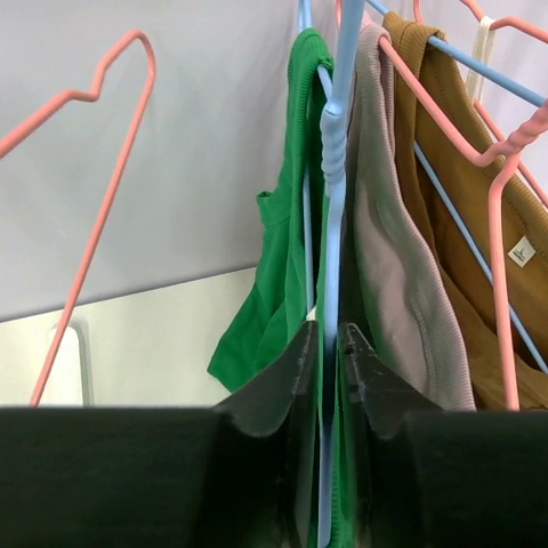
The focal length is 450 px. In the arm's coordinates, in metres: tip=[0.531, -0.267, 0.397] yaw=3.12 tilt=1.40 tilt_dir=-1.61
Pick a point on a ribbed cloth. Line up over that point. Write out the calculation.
Ribbed cloth: pixel (411, 319)
Spot straight below the gripper: (297, 476)
Error right in the picture ≈ 0.050 m
Error up in the picture ≈ 0.045 m
Picture right, in the arm's axes = (cos(yaw), sin(yaw)) = (cos(3.12), sin(3.12)) = (-1.000, 0.022)
Picture up, in the arm's axes = (-sin(yaw), cos(yaw)) = (-0.022, -1.000)
Move = error right × picture right + error up × picture up = 0.050 × (-1.000, 0.022) + 0.045 × (-0.022, -1.000) = (-0.051, -0.044) m
Goal = tip + move = (0.531, -0.267) + (-0.051, -0.044) = (0.480, -0.311) m
Length of the move = √((-0.051)² + (-0.044)²) = 0.067 m
Lined up before the move (within 0.02 m)? 0.067 ≥ 0.02, so no
